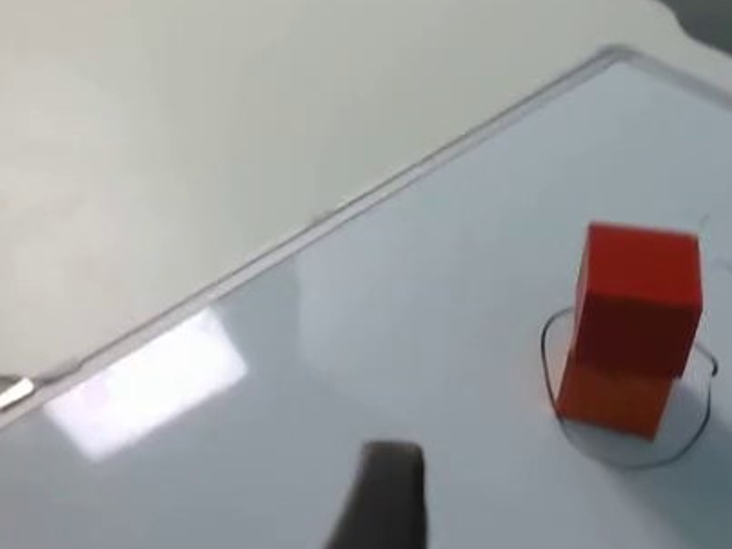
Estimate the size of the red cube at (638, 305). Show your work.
Real span: about 6.5 cm
Endpoints: (631, 373), (647, 230)
Span in the image = sqrt((647 - 631)^2 + (373 - 230)^2) = 144 px
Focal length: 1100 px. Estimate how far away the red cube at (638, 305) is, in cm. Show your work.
Distance from the camera = focal length * real span / span in the image = 1100 * 6.5 / 144 = 49.7 cm
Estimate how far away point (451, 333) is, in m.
0.59
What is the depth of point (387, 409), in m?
0.56
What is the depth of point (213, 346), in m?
0.59
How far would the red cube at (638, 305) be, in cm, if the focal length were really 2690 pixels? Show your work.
Distance from the camera = focal length * real span / span in the image = 2690 * 6.5 / 144 = 121.4 cm
